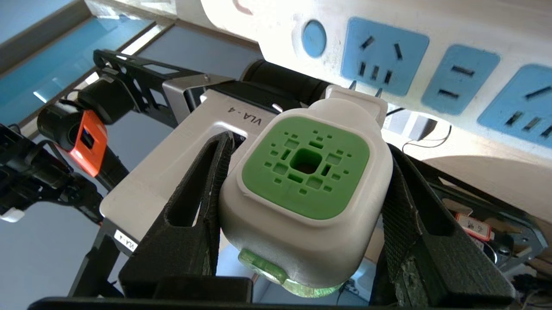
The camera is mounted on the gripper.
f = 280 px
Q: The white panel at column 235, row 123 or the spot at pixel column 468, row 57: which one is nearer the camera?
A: the spot at pixel column 468, row 57
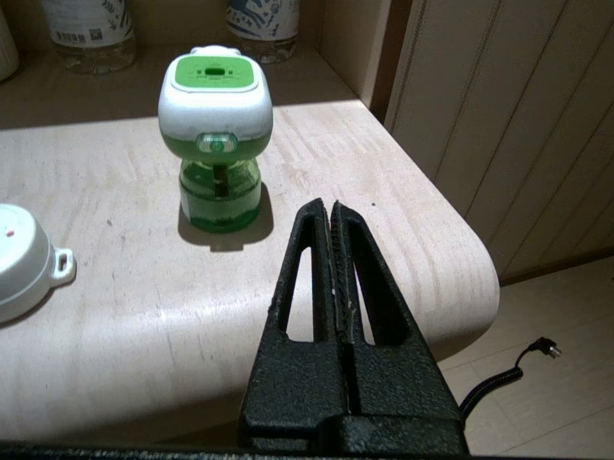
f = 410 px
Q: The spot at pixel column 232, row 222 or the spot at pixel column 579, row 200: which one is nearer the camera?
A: the spot at pixel column 232, row 222
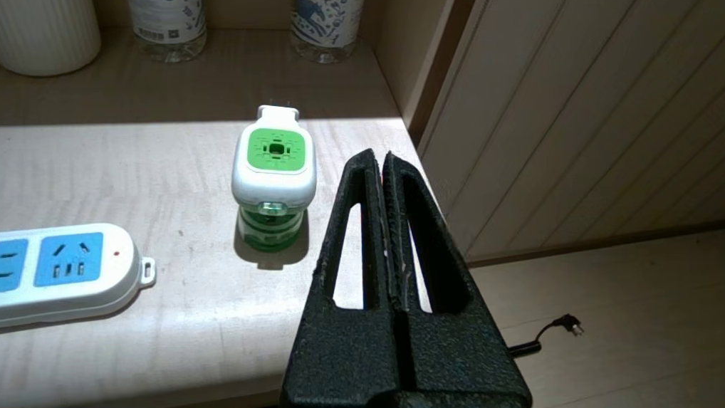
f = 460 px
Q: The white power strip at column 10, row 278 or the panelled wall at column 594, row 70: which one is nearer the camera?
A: the white power strip
